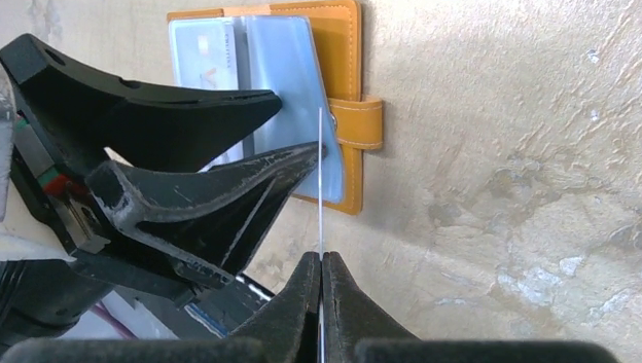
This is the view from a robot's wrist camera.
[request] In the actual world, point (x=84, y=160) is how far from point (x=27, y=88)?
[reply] 2.9 cm or so.
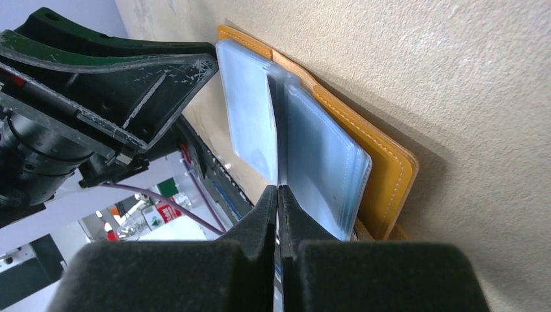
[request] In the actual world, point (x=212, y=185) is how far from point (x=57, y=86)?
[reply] 27.7 cm or so.
